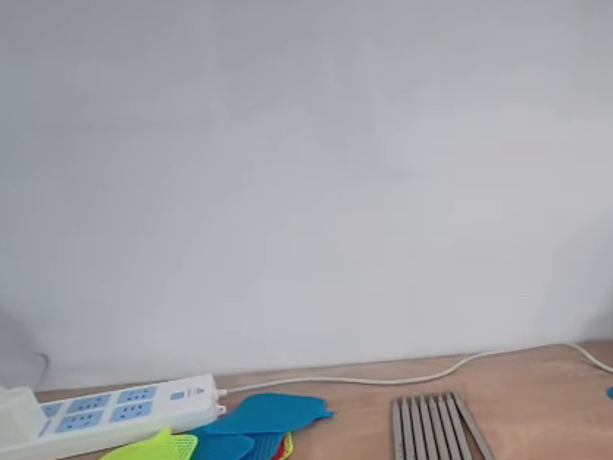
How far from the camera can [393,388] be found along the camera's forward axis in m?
0.53

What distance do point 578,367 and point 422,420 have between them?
22.8 centimetres

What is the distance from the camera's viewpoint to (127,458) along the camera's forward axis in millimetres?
469

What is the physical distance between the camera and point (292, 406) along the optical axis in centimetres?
52.1

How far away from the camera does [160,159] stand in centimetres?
59.7

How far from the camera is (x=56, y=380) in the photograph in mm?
681

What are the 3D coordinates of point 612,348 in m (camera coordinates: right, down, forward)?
(0.416, 0.212, 0.543)

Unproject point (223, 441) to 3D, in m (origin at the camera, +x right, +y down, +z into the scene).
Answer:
(-0.080, 0.266, 0.458)

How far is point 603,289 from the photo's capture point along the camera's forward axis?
1.869 feet

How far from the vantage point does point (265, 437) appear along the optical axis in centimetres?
45.4

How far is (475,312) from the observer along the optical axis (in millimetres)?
602

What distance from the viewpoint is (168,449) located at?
0.47 m

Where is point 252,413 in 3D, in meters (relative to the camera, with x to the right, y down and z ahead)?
(-0.060, 0.263, 0.519)
